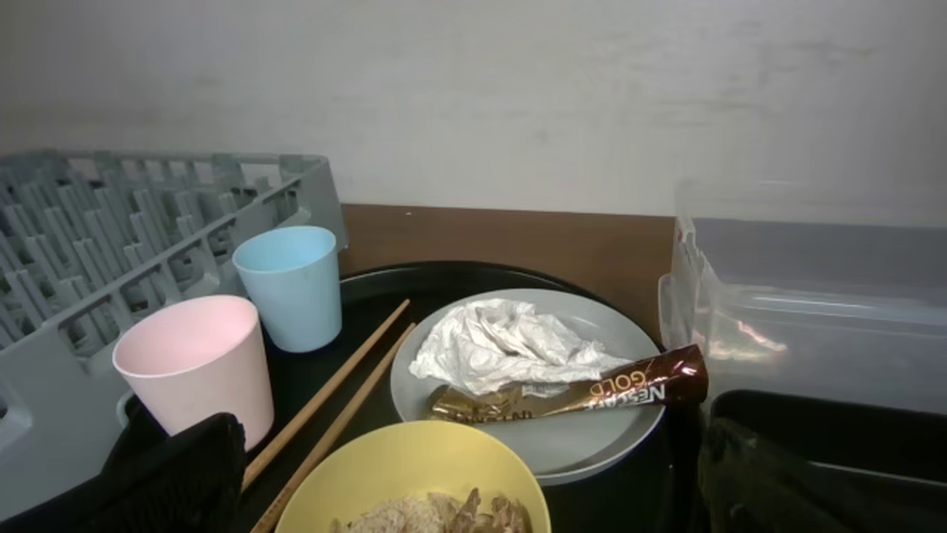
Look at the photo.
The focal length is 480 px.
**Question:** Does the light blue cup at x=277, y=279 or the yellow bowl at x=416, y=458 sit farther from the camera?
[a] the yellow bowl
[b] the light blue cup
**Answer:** b

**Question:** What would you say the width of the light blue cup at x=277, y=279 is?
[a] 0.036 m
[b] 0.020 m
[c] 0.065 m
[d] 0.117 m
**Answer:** c

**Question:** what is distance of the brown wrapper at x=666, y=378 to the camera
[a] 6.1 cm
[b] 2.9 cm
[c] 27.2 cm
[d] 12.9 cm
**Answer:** c

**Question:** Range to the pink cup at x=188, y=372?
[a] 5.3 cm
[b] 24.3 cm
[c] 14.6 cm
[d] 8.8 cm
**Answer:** b

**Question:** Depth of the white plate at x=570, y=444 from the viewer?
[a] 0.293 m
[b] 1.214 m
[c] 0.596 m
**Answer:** a

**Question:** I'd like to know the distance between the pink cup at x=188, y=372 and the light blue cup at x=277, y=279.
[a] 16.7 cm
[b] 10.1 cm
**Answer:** b

